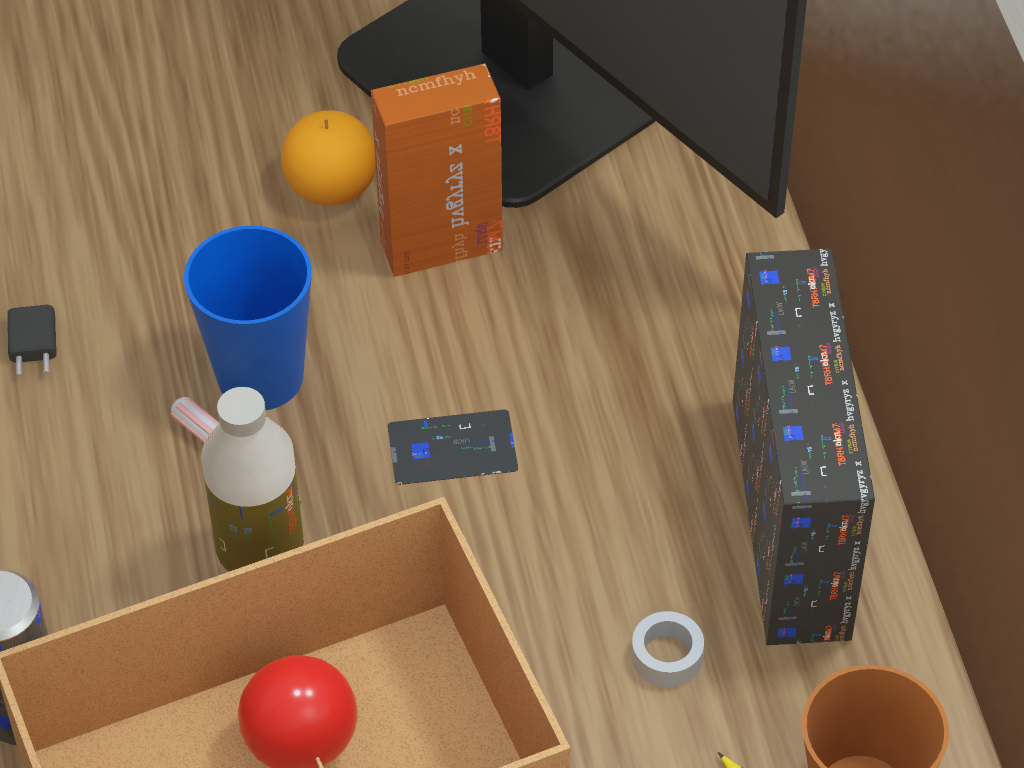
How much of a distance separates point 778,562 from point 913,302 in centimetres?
61.0

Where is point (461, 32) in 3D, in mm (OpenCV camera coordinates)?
(-39, -273, 2228)

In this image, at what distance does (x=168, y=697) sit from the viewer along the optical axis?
73.42 inches

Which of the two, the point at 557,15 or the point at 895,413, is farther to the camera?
the point at 895,413

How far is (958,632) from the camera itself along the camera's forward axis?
2420 mm

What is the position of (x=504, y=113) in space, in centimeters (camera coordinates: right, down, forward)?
(-0.6, -20.5, 217.6)

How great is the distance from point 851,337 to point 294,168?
701 millimetres

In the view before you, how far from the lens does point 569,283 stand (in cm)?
208.7

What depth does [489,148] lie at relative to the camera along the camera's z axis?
201.3cm

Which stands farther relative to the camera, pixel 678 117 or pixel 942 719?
pixel 678 117

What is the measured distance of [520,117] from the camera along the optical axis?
2.173m

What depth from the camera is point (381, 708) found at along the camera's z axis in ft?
6.126

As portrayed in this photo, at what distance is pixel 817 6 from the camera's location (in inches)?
99.05

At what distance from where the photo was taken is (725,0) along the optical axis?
6.182 ft

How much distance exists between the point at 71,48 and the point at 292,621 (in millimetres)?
596

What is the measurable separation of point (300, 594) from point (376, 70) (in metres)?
0.527

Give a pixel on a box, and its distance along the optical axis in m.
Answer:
[801,447], 1.793 m

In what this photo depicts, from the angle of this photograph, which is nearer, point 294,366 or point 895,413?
point 294,366

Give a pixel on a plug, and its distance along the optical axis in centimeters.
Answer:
(31,335), 204.1 centimeters
